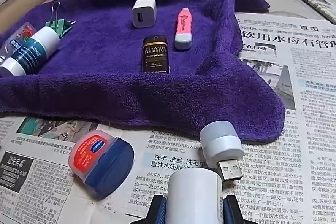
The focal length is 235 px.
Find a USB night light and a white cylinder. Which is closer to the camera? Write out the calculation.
USB night light: pixel (222, 150), depth: about 12.8 cm
White cylinder: pixel (194, 207), depth: about 10.2 cm
Compare the depths: 10.2 < 12.8
Answer: white cylinder
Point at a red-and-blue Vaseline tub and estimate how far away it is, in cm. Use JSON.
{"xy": [100, 161], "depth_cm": 12.7}
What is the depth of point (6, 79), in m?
0.160
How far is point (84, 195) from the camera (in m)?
0.135
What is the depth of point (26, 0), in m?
0.373
